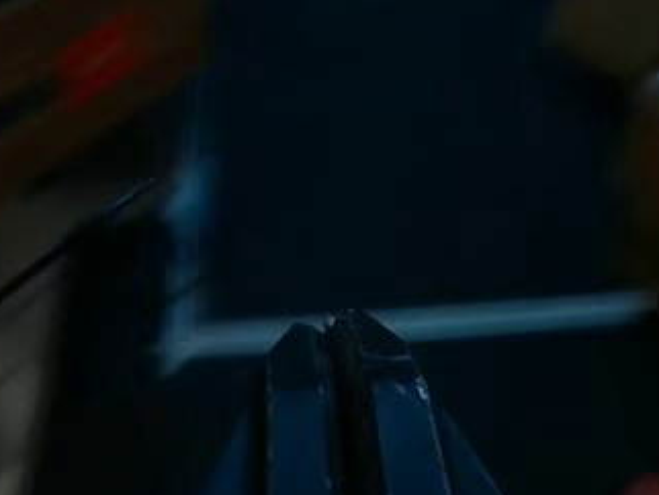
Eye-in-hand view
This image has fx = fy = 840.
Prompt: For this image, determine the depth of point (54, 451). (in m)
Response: 1.020 m.

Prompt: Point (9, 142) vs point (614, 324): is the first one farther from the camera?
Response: Nope.

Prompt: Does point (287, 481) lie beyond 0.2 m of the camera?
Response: Nope.

